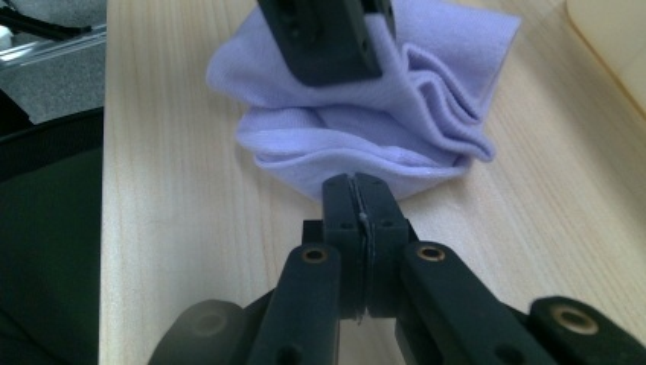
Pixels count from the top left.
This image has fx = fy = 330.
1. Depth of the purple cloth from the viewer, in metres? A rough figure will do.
0.10 metres
